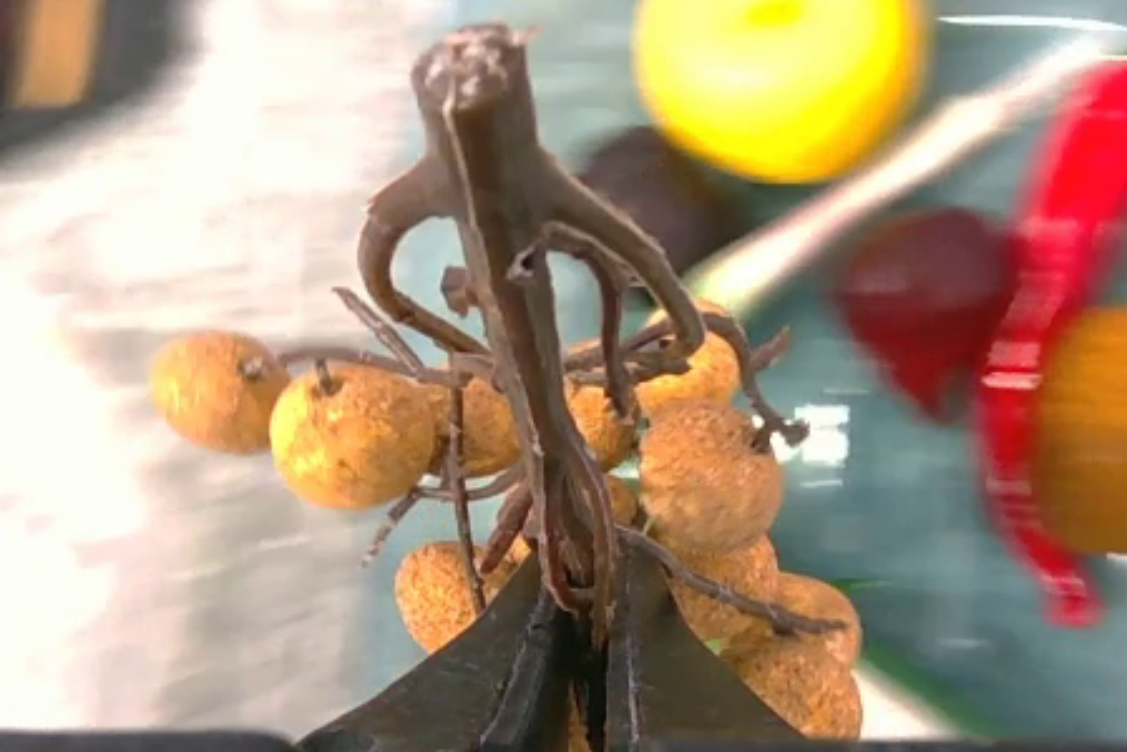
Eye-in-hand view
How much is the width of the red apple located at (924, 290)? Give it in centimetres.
Roughly 4.5 centimetres.
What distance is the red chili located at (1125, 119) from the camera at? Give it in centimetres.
Roughly 27.3 centimetres.
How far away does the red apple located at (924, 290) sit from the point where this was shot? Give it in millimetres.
Roughly 270 millimetres.
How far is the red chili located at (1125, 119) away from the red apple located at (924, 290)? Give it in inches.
Roughly 3.0 inches.
